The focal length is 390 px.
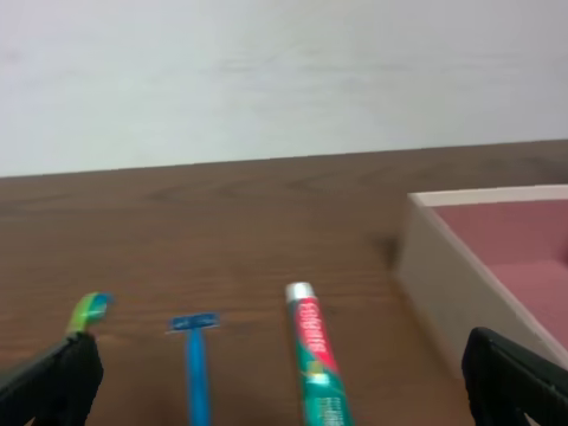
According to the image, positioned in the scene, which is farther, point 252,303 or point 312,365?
point 252,303

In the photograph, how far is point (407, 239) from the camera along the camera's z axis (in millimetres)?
358

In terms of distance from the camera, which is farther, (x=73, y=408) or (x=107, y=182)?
(x=107, y=182)

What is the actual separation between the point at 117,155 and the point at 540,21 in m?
0.691

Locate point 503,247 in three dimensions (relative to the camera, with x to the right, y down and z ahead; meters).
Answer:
(0.222, 0.035, 0.394)

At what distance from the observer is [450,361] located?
0.088 metres

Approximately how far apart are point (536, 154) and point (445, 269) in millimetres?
522

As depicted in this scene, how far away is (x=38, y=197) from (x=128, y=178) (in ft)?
0.393

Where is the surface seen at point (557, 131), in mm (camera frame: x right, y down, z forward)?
(517, -153, 734)

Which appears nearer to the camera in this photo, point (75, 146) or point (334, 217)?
point (334, 217)

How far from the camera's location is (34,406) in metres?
0.071

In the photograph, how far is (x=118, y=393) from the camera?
26.7cm

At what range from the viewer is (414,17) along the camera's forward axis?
56.4 centimetres

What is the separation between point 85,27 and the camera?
48.6 cm

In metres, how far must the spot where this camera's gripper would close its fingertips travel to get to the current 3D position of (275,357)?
0.219

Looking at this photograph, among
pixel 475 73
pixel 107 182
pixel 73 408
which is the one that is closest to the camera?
pixel 73 408

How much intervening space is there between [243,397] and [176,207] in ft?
0.930

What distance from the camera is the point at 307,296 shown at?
33.1 cm

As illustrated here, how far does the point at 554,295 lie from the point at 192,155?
0.493 metres

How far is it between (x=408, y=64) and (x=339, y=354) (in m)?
0.475

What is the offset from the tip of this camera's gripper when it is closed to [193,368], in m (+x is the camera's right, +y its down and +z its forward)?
(-0.064, 0.082, 0.188)

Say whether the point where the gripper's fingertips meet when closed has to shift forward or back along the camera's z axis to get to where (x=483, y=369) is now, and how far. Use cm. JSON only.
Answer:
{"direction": "back", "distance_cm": 2.1}

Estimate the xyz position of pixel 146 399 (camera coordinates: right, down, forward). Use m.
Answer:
(-0.097, 0.131, 0.265)

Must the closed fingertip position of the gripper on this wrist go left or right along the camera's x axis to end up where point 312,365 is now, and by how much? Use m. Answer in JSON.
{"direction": "right", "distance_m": 0.024}

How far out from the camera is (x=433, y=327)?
32.2cm

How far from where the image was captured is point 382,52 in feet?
1.909

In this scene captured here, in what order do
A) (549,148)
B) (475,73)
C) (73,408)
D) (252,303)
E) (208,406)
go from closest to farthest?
(73,408)
(208,406)
(252,303)
(475,73)
(549,148)
